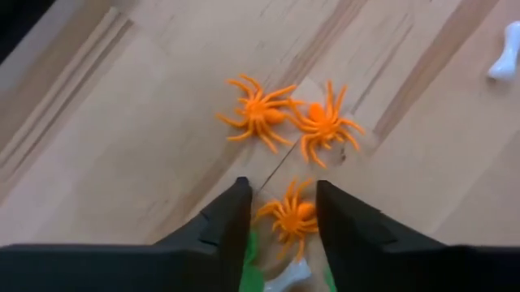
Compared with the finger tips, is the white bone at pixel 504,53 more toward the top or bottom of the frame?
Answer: top
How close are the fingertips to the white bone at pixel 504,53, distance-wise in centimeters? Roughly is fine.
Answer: ~10 centimeters
